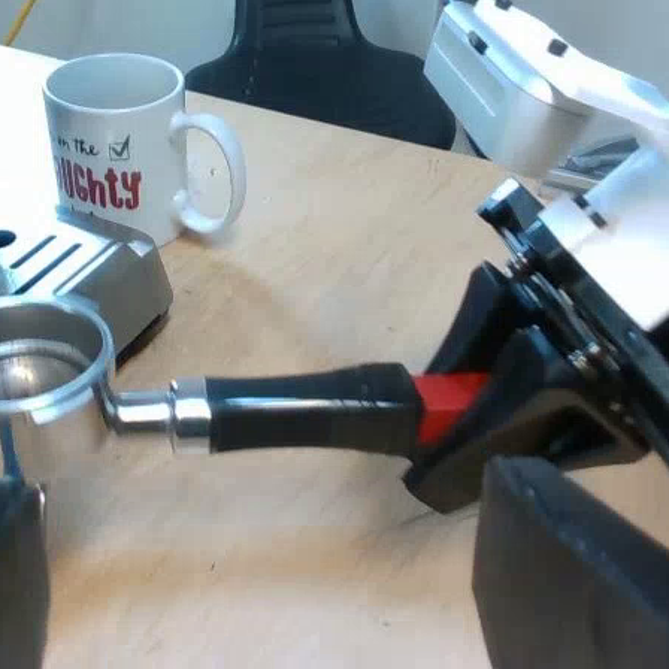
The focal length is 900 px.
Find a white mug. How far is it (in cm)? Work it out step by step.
Position in the image: (120, 124)
Endpoints: (133, 54), (161, 244)
Apparent span = √((161 - 133)² + (244 - 54)²) = 192 px
True span ≈ 11.6 cm
Depth = focal length · true span / apparent span = 900 · 11.6 / 192 = 54.4 cm
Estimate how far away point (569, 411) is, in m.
0.28
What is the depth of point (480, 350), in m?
0.31
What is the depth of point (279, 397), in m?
0.30
